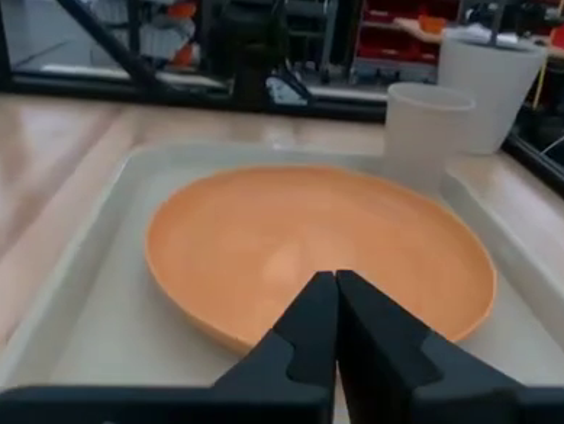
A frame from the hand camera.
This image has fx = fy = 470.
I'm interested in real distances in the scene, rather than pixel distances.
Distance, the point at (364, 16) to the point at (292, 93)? About 317.0 centimeters
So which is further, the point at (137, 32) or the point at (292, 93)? The point at (137, 32)
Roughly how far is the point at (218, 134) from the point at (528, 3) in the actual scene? About 241.9 centimeters
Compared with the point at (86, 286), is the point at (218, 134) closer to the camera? Nope
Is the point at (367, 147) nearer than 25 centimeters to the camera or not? Nope
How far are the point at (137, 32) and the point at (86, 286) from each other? About 243.7 centimeters
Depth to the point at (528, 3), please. About 236.2 centimeters
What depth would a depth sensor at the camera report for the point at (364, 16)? About 352.2 centimeters
